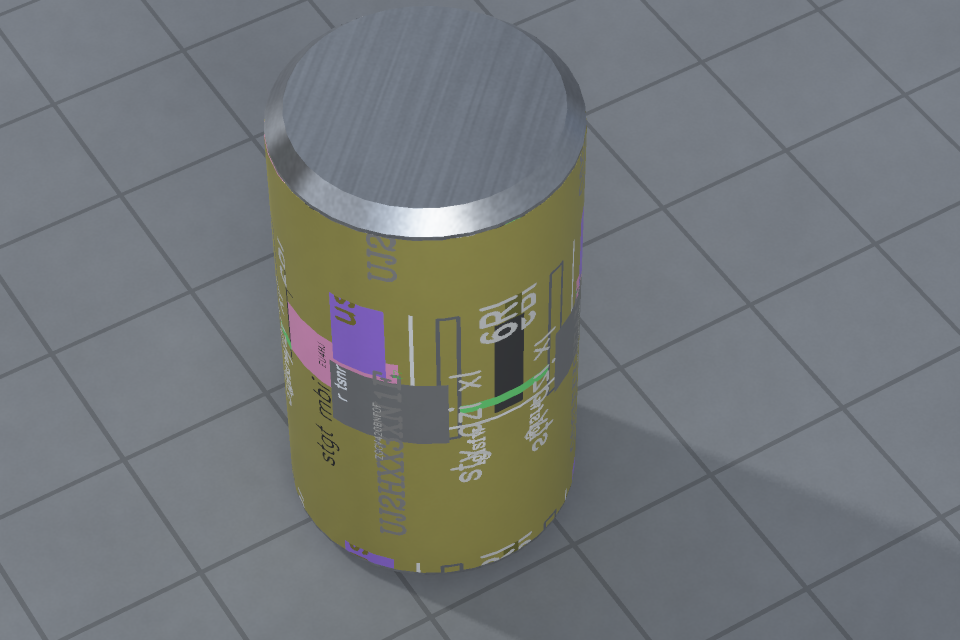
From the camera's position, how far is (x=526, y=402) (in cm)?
62.2

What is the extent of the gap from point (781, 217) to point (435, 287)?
0.175 m

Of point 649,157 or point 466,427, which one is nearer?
point 466,427

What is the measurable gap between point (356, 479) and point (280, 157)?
8.8 cm

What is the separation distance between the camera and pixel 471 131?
0.584 meters

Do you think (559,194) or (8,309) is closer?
(559,194)

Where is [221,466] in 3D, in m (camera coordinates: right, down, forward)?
(-0.061, 0.035, 0.683)

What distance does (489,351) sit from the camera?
601mm

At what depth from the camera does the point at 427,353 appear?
59.8cm

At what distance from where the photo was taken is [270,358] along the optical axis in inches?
27.72

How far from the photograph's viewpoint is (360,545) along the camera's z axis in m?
0.656

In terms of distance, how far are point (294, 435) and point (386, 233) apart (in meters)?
0.095

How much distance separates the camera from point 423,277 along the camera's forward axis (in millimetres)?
580

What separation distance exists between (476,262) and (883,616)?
143mm

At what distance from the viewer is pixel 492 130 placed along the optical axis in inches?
22.99

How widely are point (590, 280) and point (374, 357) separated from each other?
0.426 feet

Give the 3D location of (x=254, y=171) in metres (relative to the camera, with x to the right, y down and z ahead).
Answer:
(-0.058, -0.038, 0.745)

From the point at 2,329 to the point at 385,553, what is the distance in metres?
0.122

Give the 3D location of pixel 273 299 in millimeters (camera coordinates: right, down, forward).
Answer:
(-51, -5, 717)

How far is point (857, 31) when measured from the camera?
30.63 inches
